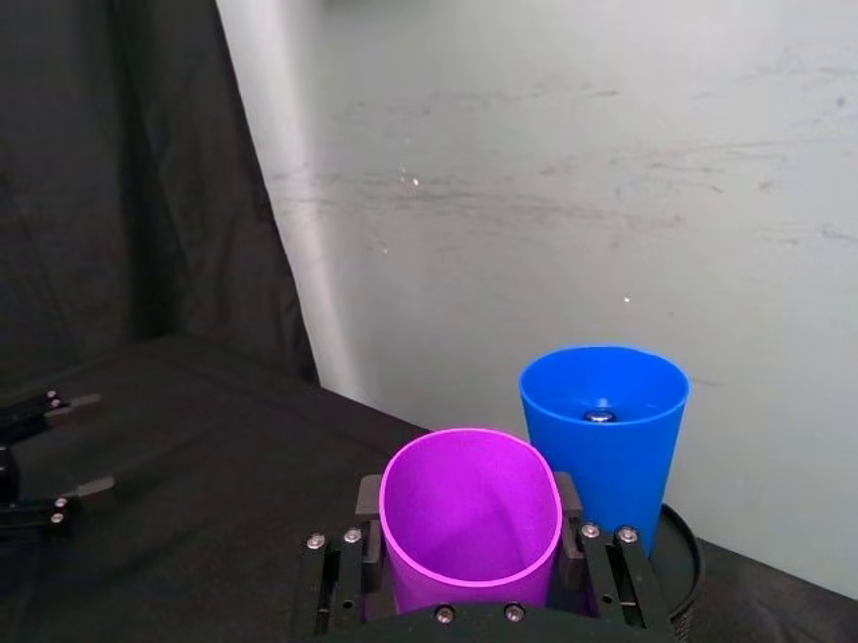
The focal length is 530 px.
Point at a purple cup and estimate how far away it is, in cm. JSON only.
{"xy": [469, 501], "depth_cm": 17.1}
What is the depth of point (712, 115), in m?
0.52
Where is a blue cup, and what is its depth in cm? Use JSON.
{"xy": [603, 405], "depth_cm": 23.6}
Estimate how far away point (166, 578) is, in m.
0.37
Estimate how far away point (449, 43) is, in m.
0.67
